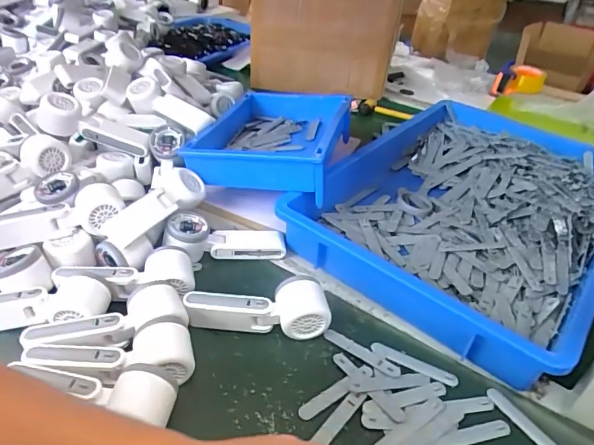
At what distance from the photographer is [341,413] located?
0.472m

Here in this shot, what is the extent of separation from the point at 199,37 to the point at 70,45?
37.6 cm

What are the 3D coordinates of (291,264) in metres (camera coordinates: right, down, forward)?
(-0.009, 0.059, 0.645)

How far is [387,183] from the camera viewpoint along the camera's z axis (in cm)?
83.9

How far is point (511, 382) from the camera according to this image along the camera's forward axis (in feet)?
1.681

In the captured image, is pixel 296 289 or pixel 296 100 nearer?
pixel 296 289

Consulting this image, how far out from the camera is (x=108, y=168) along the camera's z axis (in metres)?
0.690

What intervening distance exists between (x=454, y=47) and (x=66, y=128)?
232.0cm

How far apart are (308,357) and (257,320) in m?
0.073

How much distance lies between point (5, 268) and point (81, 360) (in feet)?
0.564

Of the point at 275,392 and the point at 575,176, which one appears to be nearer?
the point at 275,392

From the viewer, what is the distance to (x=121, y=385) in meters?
0.428

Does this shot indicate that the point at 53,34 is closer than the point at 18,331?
No

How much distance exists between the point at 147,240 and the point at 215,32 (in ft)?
3.116

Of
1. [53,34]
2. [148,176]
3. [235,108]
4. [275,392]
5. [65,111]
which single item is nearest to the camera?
[275,392]

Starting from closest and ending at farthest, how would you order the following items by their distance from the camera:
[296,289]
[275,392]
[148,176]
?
[275,392] → [296,289] → [148,176]

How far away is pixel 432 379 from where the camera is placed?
0.511 metres

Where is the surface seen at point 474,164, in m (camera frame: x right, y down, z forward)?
(0.324, -0.107, 0.839)

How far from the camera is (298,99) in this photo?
87.4 centimetres

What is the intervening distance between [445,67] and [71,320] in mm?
1268

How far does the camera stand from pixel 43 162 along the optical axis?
2.060ft

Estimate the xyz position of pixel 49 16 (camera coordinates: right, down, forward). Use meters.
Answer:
(-0.689, -0.576, 1.189)

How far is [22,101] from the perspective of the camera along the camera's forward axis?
84.6cm
